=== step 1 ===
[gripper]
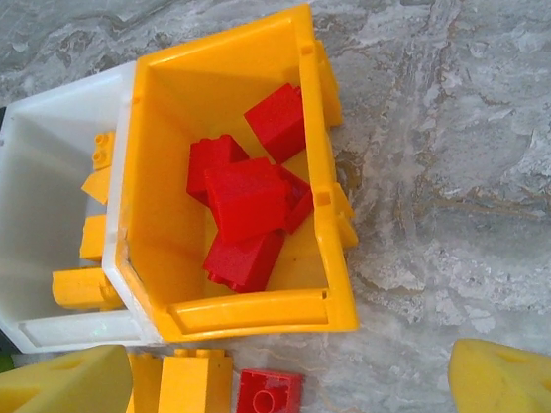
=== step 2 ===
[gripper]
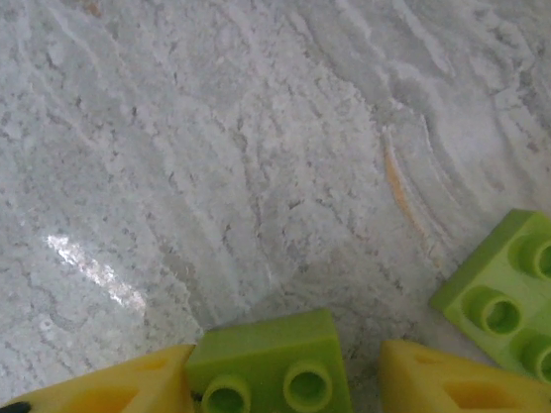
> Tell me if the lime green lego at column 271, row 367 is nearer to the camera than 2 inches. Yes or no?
No
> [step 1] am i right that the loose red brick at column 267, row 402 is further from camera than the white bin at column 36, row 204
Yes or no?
No
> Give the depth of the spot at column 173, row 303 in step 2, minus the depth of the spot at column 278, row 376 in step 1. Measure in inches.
-4.6 inches
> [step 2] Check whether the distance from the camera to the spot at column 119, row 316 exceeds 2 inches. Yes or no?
Yes
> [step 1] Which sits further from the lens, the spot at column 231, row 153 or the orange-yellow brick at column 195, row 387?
The spot at column 231, row 153
